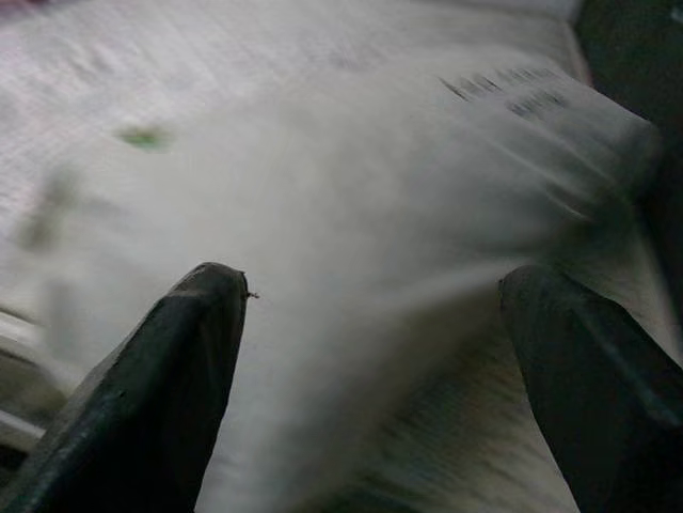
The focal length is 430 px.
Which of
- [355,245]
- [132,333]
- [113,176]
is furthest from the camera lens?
[113,176]

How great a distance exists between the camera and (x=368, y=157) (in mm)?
303

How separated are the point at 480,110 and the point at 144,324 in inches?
14.00

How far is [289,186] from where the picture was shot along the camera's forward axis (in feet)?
0.925

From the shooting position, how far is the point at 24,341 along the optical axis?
364 mm

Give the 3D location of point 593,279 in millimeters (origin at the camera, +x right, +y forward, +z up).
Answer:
(253, 436, -28)

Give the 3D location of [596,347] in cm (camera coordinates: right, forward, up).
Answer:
(4.0, 6.8, -1.5)

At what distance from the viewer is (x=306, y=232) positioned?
0.853 feet

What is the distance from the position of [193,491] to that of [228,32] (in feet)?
3.318

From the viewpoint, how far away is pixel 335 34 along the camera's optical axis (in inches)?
37.28

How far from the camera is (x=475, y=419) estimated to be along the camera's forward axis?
1.079 feet

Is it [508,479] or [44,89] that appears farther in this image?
[44,89]

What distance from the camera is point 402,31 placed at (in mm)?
986

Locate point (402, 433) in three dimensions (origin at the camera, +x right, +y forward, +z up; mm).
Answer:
(44, 316, -132)

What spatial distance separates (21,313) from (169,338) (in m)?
0.410

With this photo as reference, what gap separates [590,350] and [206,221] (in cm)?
23.9

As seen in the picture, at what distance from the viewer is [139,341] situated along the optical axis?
66 millimetres

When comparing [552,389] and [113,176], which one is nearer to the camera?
[552,389]

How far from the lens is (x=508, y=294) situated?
0.104m

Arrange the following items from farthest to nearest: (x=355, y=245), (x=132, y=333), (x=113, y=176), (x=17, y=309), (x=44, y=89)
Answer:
(x=44, y=89), (x=17, y=309), (x=113, y=176), (x=355, y=245), (x=132, y=333)

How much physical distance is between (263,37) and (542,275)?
0.961 m

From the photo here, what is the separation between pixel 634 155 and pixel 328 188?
339 mm

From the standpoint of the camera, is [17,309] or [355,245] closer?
[355,245]
